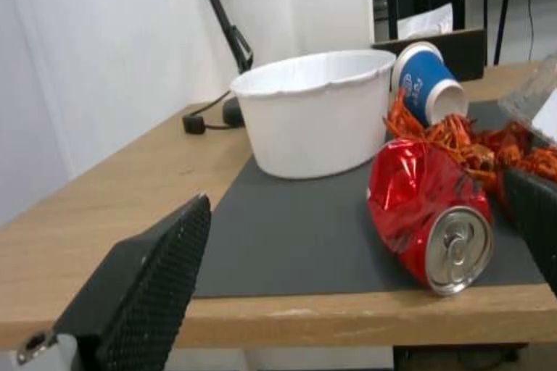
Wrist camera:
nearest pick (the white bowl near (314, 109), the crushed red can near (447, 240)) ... The crushed red can
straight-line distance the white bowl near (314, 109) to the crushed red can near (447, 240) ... 20.1 cm
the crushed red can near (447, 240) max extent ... 12.4 cm
